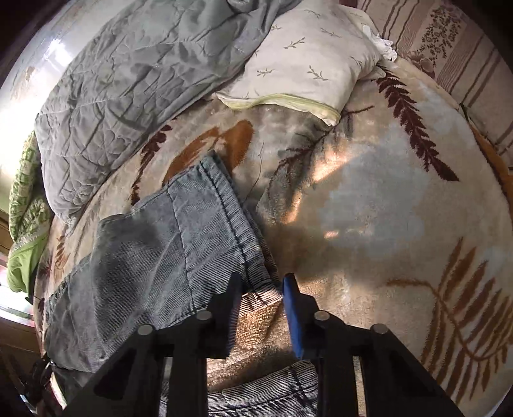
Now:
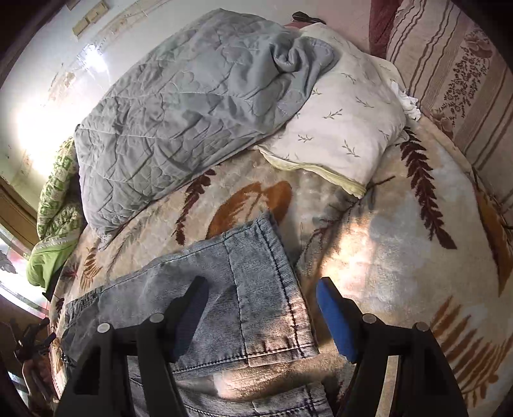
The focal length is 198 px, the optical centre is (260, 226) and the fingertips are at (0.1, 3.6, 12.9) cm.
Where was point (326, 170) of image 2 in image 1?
[290, 96]
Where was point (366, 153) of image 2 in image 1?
[337, 77]
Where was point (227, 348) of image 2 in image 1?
[177, 307]
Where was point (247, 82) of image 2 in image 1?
[198, 24]
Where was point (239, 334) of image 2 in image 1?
[186, 286]
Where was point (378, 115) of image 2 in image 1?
[348, 44]
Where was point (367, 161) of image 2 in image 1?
[339, 85]
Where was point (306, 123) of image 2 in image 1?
[266, 59]
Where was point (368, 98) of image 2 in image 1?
[335, 30]
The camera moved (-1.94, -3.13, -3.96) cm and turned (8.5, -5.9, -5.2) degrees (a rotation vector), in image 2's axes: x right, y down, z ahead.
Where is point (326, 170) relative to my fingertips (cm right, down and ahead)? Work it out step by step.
Match in image 1: (290, 96)
Lens distortion: too large to triangulate
Depth by eye ≈ 20.8 cm
Right of the camera ≈ 7.5 cm
Down from the camera ≈ -6.3 cm
Offset = (right, down, depth) − fingertips = (7.5, -6.3, 20.8) − (0.1, 3.6, 12.9) = (7.4, -9.9, 7.9) cm
Would the fingertips close on that exact spot? no
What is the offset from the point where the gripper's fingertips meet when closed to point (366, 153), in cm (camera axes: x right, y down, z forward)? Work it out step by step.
Match in image 1: (337, 77)
Lens distortion: too large to triangulate
Depth by eye ≈ 18.7 cm
Right of the camera ≈ 11.9 cm
Down from the camera ≈ -8.1 cm
Offset = (right, down, depth) − fingertips = (11.9, -8.1, 18.7) − (0.1, 3.6, 12.9) = (11.8, -11.7, 5.8) cm
Would the fingertips close on that exact spot? no
